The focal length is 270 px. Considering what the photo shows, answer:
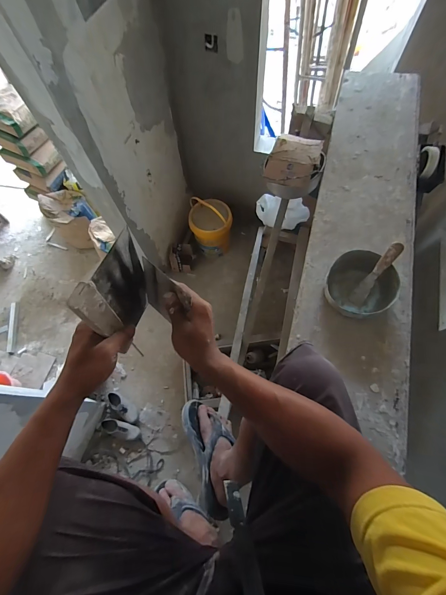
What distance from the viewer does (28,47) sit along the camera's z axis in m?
0.789

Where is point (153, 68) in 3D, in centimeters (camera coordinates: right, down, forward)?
(-35.1, -115.2, 136.3)

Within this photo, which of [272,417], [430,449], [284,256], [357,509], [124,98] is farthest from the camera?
[284,256]

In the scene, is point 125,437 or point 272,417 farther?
point 125,437

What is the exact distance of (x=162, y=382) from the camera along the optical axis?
6.336ft

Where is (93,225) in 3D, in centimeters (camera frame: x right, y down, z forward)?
(-94.5, -52.1, 196.7)

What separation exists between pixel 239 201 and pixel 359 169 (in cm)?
128.0

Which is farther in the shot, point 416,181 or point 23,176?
point 23,176

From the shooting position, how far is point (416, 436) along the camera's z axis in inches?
43.13

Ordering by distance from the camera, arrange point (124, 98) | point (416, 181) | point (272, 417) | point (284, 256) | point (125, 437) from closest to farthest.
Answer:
point (272, 417) → point (416, 181) → point (124, 98) → point (125, 437) → point (284, 256)

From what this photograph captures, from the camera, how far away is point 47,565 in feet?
0.955

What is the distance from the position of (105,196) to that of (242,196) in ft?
3.402

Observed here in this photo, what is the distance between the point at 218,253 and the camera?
2227 mm

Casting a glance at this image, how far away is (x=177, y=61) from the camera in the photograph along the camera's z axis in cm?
144.6

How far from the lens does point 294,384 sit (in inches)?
15.98

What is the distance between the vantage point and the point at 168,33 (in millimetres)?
1336

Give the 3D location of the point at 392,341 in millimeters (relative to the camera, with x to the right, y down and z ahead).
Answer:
(397, 102, 634)

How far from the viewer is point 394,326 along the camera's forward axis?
64.7 centimetres

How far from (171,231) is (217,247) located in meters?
0.381

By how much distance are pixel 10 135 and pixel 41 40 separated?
4.390 ft

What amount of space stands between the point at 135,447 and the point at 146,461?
114mm

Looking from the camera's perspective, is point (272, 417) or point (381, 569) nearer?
point (381, 569)

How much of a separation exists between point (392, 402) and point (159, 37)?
1811 mm
